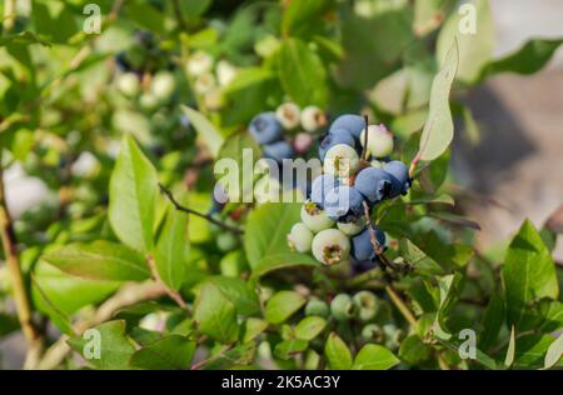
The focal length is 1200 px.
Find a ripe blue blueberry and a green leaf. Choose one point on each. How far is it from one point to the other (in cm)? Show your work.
Ripe blue blueberry: pixel (343, 203), depth ~ 41.0 cm
Green leaf: pixel (439, 110), depth ~ 41.4 cm
Difference in the image plane ~ 4.6 cm
Depth difference = 41.4 - 41.0 = 0.4 cm
Distance = sqrt(difference in the image plane**2 + depth difference**2) = sqrt(4.6**2 + 0.4**2) = 4.6 cm
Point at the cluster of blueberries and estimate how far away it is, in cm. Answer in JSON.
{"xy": [349, 193], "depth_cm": 40.9}
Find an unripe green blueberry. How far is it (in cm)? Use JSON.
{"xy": [330, 246], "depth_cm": 43.0}
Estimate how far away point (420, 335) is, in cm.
45.2
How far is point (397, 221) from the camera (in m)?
0.438
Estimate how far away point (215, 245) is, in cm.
54.6
